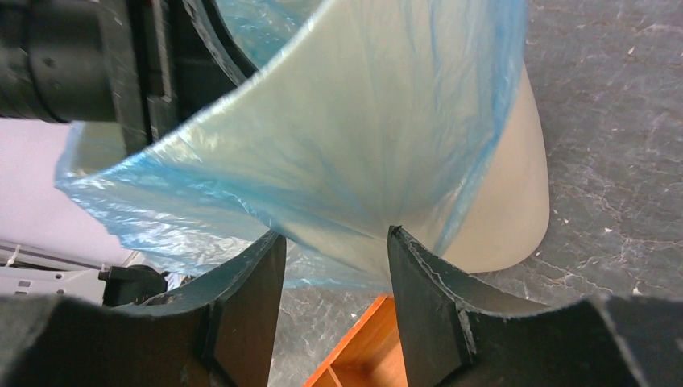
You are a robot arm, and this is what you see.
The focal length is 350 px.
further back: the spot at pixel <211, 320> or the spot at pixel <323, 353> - The spot at pixel <323, 353>.
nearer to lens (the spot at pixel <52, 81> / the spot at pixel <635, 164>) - The spot at pixel <52, 81>.
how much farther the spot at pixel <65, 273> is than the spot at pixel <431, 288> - 285 mm.
